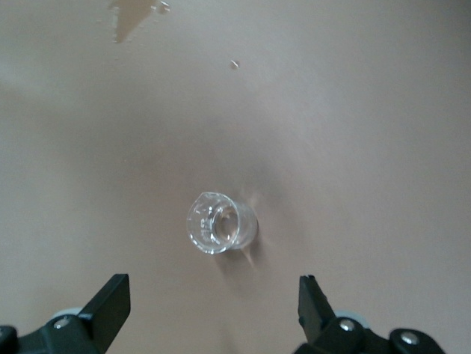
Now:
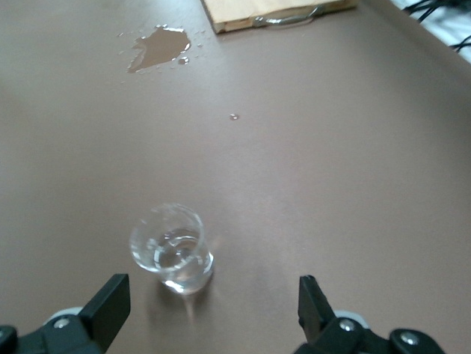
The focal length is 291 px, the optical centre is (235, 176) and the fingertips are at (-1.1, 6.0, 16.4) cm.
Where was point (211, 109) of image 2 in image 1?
[211, 62]
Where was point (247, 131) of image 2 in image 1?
[252, 79]
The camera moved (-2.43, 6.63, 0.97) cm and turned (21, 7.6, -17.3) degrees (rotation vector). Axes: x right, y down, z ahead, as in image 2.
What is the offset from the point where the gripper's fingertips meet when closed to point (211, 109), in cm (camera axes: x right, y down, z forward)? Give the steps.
In image 1: (211, 62)
Lens distortion: small
Without the rotation = (211, 62) rotated by (-21, -7.6, 17.3) degrees = (193, 164)
Parallax in y = 164 - 109 = 55 px
Pixels from centre = 164 - 176 = -12 px
Depth = (focal length · move down - pixels from centre · move ahead) / parallax = (291 · 6.63 - (-12) · 0.97) / 55 = (1929.33 - (-11.64)) / 55 = 1940.97 / 55 = 35.3 cm
Right of the camera = (x - centre x) · depth / focal length = (211 - 235) · 35.3 / 291 = -2.9 cm
Down from the camera = (y - centre y) · depth / focal length = (109 - 176) · 35.3 / 291 = -8.1 cm
From the fingertips = (right, down, depth) - fingertips = (-2.9, -8.1, 35.3) - (-1.1, 6.0, 16.4) = (-1.8, -14.1, 18.9) cm
Would closing now pinch that exact spot? no
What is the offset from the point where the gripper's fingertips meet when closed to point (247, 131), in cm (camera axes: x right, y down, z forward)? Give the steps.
In image 1: (252, 79)
Lens distortion: small
Without the rotation = (252, 79) rotated by (-21, -7.6, 17.3) degrees = (225, 191)
Parallax in y = 191 - 131 = 60 px
Pixels from centre = 191 - 176 = 15 px
Depth = (focal length · move down - pixels from centre · move ahead) / parallax = (291 · 6.63 - 15 · 0.97) / 60 = (1929.33 - 14.55) / 60 = 1914.78 / 60 = 31.9 cm
Right of the camera = (x - centre x) · depth / focal length = (247 - 235) · 31.9 / 291 = 1.3 cm
Down from the camera = (y - centre y) · depth / focal length = (131 - 176) · 31.9 / 291 = -4.9 cm
From the fingertips = (right, down, depth) - fingertips = (1.3, -4.9, 31.9) - (-1.1, 6.0, 16.4) = (2.4, -10.9, 15.5) cm
Would closing now pinch that exact spot? no
